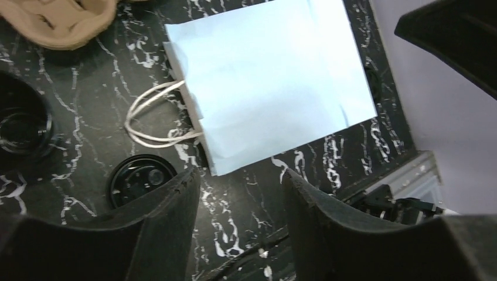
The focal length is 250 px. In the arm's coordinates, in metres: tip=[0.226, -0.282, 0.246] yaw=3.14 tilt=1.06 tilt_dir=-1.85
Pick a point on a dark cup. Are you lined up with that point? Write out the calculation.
Dark cup: at (26, 121)
Spot straight below the gripper: (168, 173)
Offset right in the picture ~ -0.161 m
Offset up in the picture ~ 0.058 m
Picture right, in the arm's axes = (cos(yaw), sin(yaw)) = (cos(3.14), sin(3.14)) = (-1.000, 0.002)
Picture up, in the arm's axes = (-sin(yaw), cos(yaw)) = (-0.002, -1.000)
Move = offset right * picture right + offset up * picture up = -0.161 * (-1.000, 0.002) + 0.058 * (-0.002, -1.000) = (0.161, -0.058) m
Target = tip + move = (0.226, -0.282) + (0.161, -0.058) = (0.387, -0.340) m
Distance to move = sqrt(0.161**2 + (-0.058)**2) = 0.171 m
Lined up (within 0.02 m)? 0.171 >= 0.02, so no
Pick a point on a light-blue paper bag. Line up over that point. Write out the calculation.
Light-blue paper bag: at (264, 58)
Spot straight below the gripper: (168, 173)
Offset right in the picture ~ 0.108 m
Offset up in the picture ~ 0.156 m
Picture right, in the arm's axes = (cos(yaw), sin(yaw)) = (cos(3.14), sin(3.14)) = (-1.000, 0.002)
Picture up, in the arm's axes = (-sin(yaw), cos(yaw)) = (-0.002, -1.000)
Move = offset right * picture right + offset up * picture up = 0.108 * (-1.000, 0.002) + 0.156 * (-0.002, -1.000) = (-0.108, -0.156) m
Target = tip + move = (0.226, -0.282) + (-0.108, -0.156) = (0.118, -0.438) m
Distance to move = sqrt((-0.108)**2 + (-0.156)**2) = 0.190 m
Lined up already (within 0.02 m)? 0.190 >= 0.02, so no
